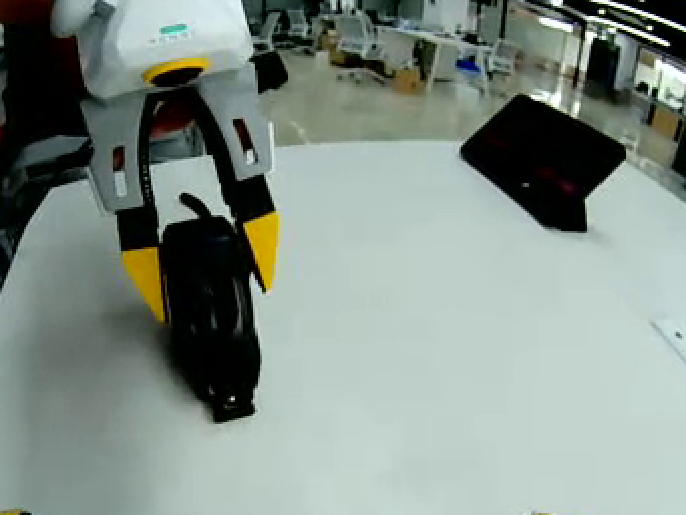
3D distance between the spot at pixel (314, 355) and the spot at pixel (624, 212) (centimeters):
54.0
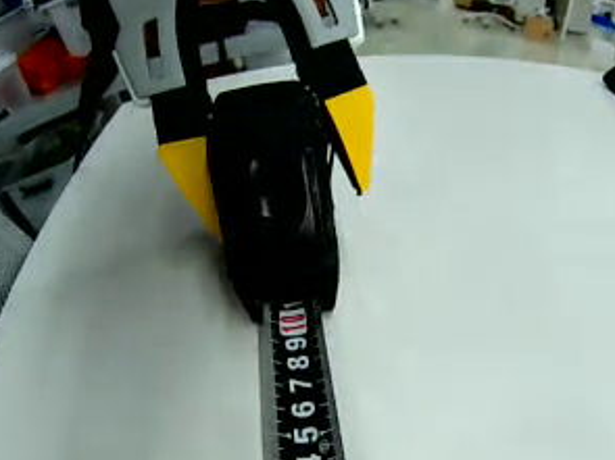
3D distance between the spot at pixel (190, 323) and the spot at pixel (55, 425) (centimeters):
7.8
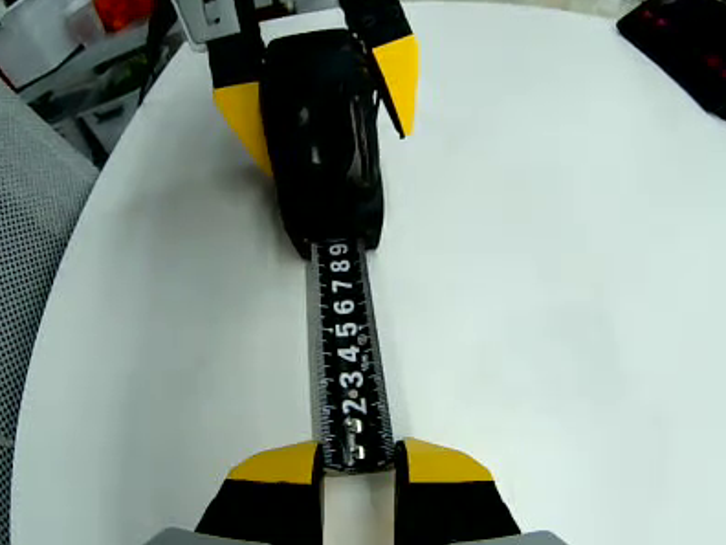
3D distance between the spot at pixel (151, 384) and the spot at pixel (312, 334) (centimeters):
7.7
